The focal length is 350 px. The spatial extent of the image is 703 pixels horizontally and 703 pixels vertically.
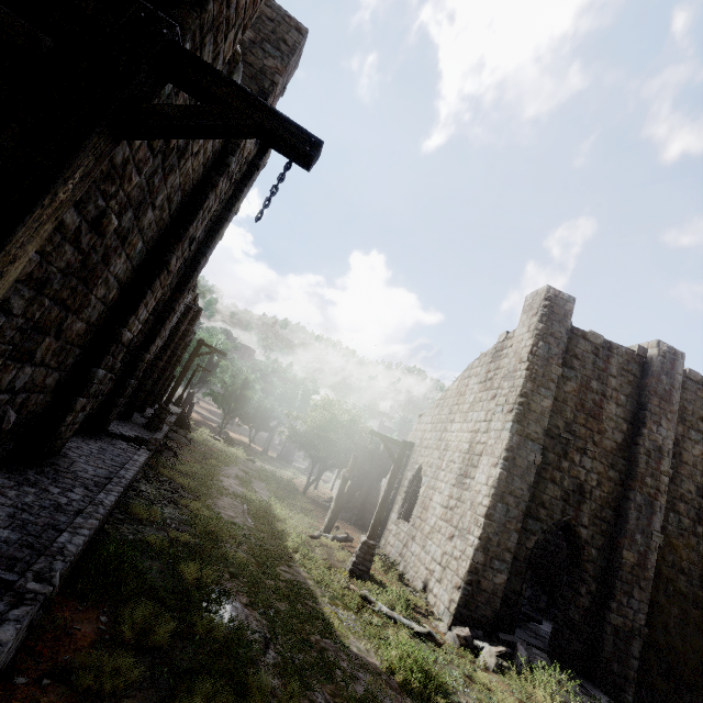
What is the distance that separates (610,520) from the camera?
489 inches

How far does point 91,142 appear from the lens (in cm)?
227

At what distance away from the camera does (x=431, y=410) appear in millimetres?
20828

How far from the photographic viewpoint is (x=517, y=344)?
45.8ft

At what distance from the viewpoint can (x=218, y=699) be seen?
429 centimetres

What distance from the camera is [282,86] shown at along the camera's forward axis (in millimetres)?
10547

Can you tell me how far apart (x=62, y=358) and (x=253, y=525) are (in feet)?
29.7

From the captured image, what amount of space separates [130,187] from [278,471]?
110 feet

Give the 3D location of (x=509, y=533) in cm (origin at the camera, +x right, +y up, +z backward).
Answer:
(510, -588, -1137)

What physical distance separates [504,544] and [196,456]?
61.9 ft

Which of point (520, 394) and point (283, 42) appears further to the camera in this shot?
point (520, 394)

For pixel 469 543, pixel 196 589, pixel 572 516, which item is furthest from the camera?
pixel 572 516

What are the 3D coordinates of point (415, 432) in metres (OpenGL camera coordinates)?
(3.96, -4.98, -21.67)

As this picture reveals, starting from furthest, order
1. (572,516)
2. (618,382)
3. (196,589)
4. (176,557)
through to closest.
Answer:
(618,382)
(572,516)
(176,557)
(196,589)

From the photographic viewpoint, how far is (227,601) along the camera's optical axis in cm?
674

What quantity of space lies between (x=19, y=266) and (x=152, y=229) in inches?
224

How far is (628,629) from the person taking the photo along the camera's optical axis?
37.0 ft

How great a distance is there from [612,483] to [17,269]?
16.5 m

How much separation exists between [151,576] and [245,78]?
11822mm

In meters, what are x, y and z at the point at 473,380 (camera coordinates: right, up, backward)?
(5.97, -1.42, -17.12)

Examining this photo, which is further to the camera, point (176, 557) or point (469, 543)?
point (469, 543)

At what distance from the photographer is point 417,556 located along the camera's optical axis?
14930mm
